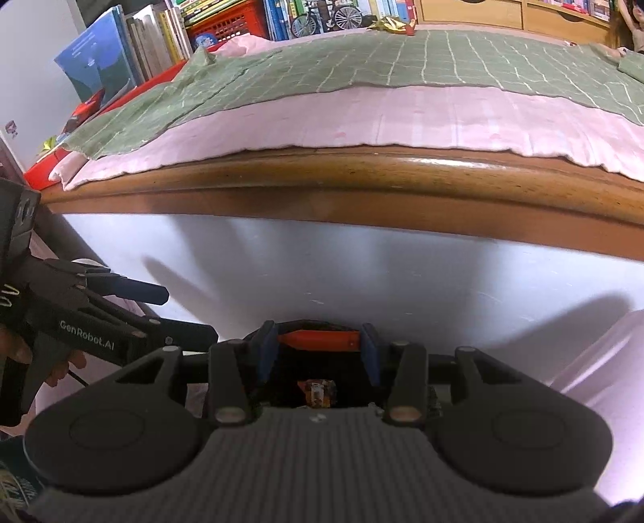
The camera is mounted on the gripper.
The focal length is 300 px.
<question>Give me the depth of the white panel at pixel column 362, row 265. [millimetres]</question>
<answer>About 263mm from the camera.</answer>
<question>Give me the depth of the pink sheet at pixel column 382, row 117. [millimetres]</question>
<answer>About 159mm from the camera.</answer>
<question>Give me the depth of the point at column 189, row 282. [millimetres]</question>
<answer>About 446mm from the camera.</answer>
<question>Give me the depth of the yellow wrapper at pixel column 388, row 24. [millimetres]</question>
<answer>About 390mm from the camera.</answer>
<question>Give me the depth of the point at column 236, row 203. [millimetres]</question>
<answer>About 217mm from the camera.</answer>
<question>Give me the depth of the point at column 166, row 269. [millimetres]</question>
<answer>About 445mm from the camera.</answer>
